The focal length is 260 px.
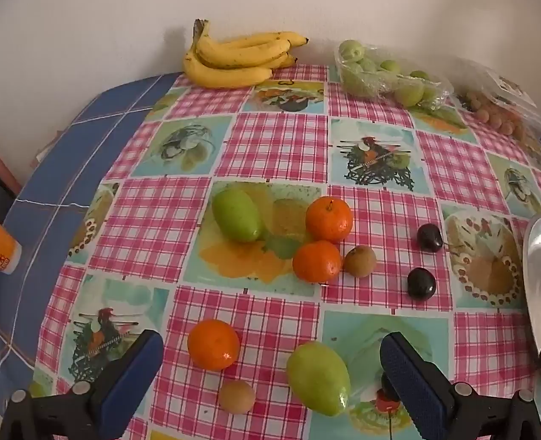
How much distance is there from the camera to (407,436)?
12.3 centimetres

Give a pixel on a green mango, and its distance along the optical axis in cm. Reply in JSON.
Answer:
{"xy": [238, 216], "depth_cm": 21.3}

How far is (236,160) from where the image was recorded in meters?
0.294

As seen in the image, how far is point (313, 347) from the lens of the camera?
0.494ft

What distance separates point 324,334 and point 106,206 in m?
0.285

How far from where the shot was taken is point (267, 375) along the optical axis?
165mm

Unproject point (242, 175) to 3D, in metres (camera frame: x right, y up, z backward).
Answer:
(-0.030, 0.049, -0.278)

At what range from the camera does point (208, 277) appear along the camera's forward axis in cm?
21.5

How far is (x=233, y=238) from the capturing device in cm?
21.9

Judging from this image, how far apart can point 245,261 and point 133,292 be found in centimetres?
11.0

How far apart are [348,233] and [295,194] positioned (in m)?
0.071

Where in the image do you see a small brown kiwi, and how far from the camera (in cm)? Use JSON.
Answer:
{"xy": [360, 260], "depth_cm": 19.0}

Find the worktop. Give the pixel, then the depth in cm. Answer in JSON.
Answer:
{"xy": [274, 147], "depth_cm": 30.0}

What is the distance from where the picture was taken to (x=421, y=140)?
0.978ft

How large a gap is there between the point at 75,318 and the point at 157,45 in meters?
0.543

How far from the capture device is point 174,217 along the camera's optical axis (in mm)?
256

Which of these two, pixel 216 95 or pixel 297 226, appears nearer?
pixel 297 226

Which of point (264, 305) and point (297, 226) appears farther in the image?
point (297, 226)

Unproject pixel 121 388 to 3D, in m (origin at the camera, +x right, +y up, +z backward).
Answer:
(-0.047, -0.051, -0.059)
